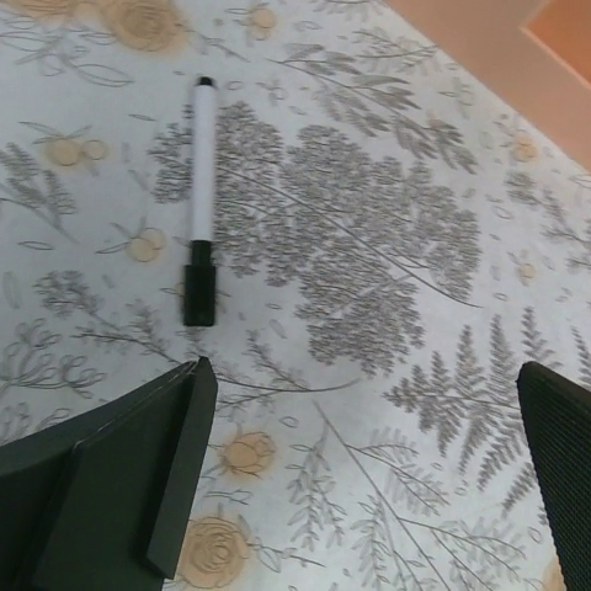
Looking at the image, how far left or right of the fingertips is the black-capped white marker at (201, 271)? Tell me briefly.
Something like 6.5cm to the left.
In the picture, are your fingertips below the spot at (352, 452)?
No.
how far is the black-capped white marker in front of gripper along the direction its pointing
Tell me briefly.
That'd be 6.1cm.
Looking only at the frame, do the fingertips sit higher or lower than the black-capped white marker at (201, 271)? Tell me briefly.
The fingertips are lower in the frame.
